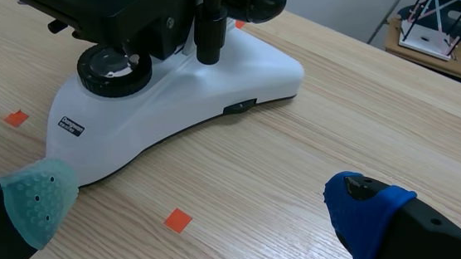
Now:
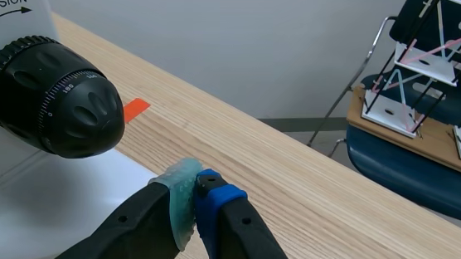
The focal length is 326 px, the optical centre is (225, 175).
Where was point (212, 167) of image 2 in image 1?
[301, 58]
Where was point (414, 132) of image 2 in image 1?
[448, 55]
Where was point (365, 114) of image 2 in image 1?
[402, 41]
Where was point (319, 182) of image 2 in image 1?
[380, 66]
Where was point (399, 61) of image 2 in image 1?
out of view
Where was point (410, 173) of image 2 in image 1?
hidden
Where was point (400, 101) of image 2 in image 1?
[435, 28]
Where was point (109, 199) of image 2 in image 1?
[258, 62]
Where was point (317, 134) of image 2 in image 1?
hidden
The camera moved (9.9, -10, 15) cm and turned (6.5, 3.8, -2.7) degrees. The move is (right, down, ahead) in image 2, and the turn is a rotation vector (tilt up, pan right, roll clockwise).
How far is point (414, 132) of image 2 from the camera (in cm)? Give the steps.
Match in image 1: (448, 55)
Lens distortion: too large to triangulate
Estimated depth ≈ 93.4 cm
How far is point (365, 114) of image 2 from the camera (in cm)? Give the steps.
Match in image 1: (402, 41)
Lens distortion: small
With the camera's turn undone = (402, 41) rotated by (-6.5, -3.8, 2.7) degrees = (374, 93)
Disparity in y = 93 − 114 = -21 px
Pixels from centre = 93 − 175 = -82 px
Depth = (focal length × move down − pixels from centre × move ahead) / disparity = (326 × (-10) − (-82) × 15) / (-21) = (-3260 − (-1230)) / (-21) = -2030 / (-21) = 96.7 cm
